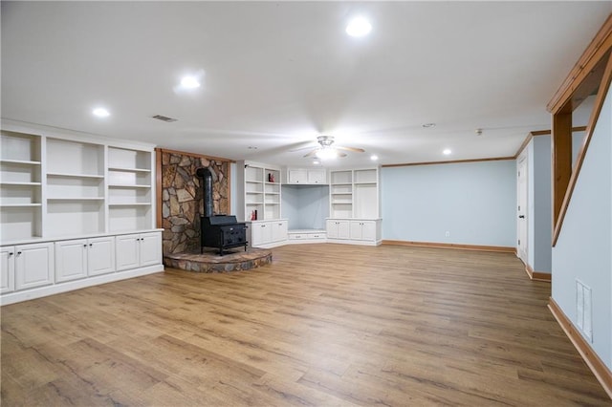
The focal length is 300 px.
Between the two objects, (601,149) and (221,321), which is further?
(221,321)

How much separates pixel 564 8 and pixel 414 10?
2.78ft

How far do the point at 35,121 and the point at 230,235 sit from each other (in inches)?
138

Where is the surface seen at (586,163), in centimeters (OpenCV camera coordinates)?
(222, -31, 234)

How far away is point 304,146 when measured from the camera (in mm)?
5641

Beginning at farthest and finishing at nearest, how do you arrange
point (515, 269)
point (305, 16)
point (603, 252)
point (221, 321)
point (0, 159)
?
point (515, 269) > point (0, 159) > point (221, 321) > point (603, 252) > point (305, 16)

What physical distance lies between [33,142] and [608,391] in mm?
6734

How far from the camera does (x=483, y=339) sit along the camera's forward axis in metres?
2.67

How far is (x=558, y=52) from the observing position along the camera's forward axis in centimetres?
218

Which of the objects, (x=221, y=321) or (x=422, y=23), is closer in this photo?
(x=422, y=23)

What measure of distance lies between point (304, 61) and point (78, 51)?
1622mm

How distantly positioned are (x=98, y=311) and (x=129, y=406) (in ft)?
6.82

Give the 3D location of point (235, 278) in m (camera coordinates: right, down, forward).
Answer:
(-1.16, 1.24, 4.89)

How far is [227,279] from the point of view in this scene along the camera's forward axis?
4.83 metres

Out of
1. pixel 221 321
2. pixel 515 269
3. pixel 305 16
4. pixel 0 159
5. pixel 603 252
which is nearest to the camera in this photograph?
pixel 305 16

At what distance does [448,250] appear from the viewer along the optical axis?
7.46m

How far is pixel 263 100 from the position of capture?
10.4ft

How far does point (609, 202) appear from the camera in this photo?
1.98 meters

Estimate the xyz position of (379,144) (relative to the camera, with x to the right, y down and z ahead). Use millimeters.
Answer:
(1383, -1112, 5609)

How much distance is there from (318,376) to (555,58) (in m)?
2.98

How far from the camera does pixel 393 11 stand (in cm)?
169

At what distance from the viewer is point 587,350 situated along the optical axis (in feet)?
7.47

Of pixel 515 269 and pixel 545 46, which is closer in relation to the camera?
pixel 545 46
